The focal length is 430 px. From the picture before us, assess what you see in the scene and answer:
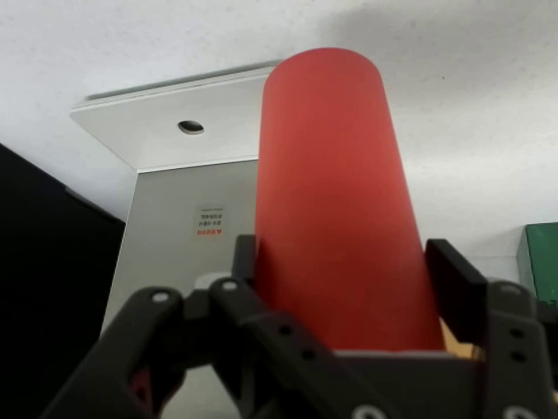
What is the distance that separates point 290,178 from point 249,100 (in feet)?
0.520

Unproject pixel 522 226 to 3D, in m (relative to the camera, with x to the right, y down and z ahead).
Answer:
(0.289, 0.020, 0.516)

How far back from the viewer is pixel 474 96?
1.045 feet

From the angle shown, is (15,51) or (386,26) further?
(15,51)

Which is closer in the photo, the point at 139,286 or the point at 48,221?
the point at 139,286

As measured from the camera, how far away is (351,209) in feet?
0.504

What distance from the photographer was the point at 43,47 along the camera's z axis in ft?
0.977

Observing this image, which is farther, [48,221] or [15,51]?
[48,221]

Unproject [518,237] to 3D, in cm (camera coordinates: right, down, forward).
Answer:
(30.3, 3.5, 55.0)

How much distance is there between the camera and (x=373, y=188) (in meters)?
0.162

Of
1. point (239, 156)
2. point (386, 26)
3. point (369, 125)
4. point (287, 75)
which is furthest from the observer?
point (239, 156)

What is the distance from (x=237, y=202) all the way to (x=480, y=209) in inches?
11.30

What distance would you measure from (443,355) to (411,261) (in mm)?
55

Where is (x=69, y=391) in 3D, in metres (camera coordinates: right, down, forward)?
(-0.040, 0.035, 0.081)

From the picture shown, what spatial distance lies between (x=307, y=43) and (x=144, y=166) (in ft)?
0.643

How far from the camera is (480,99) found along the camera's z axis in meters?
0.321

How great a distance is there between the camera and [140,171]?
1.325 ft

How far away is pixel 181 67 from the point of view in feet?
1.011

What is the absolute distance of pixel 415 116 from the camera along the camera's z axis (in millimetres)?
342

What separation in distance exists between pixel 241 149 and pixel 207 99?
7.0 cm

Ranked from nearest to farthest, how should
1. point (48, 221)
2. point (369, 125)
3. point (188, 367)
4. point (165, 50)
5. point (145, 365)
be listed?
point (145, 365) < point (188, 367) < point (369, 125) < point (165, 50) < point (48, 221)

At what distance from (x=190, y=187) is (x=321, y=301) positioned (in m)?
0.270

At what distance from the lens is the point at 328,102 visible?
0.184m
